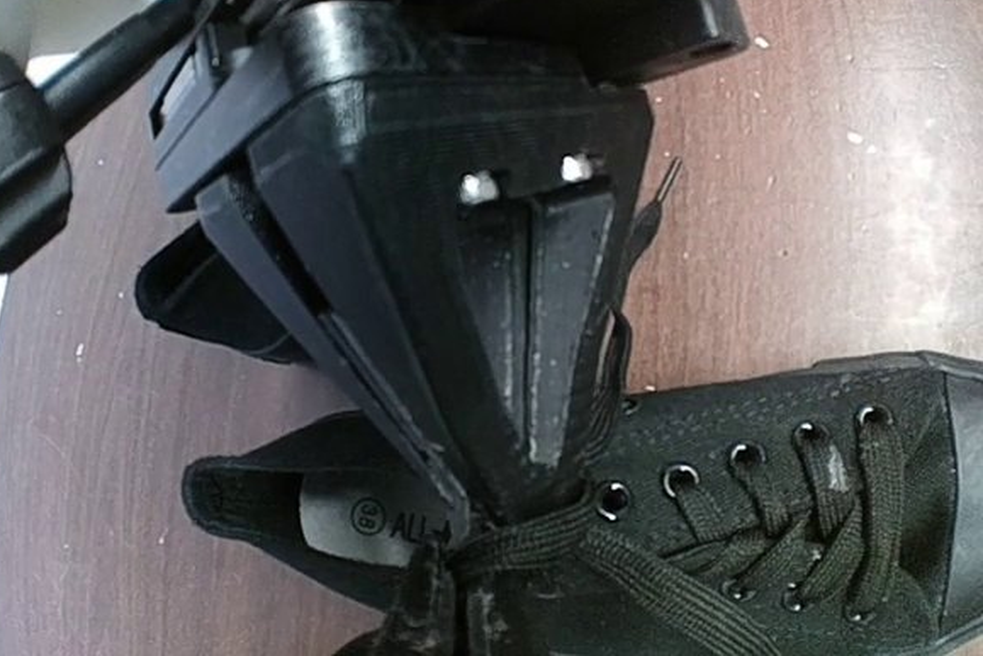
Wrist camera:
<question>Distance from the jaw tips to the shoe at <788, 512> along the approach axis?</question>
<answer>Depth-wise, along the approach, the shoe at <788, 512> lies in front of the fingers by 0.010 meters.</answer>
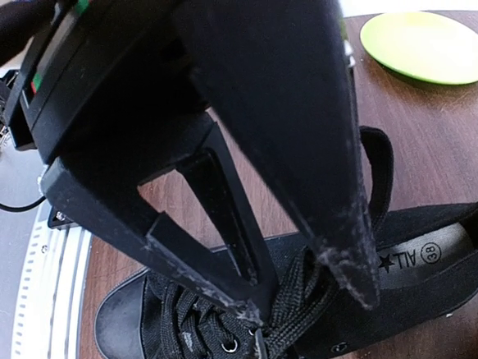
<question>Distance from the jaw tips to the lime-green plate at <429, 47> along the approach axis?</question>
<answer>Depth-wise, along the approach, the lime-green plate at <429, 47> lies in front of the fingers by 0.230 meters.</answer>
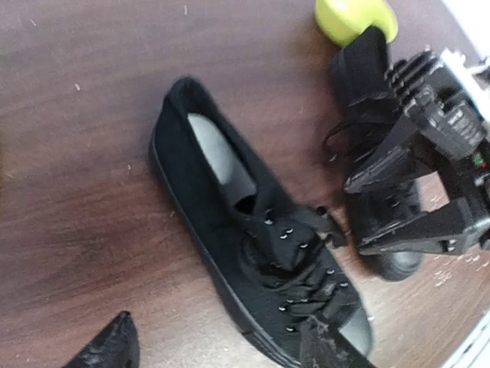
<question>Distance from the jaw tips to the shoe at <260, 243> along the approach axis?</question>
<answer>Depth-wise, along the approach, the shoe at <260, 243> lies in front of the fingers by 0.082 meters.</answer>
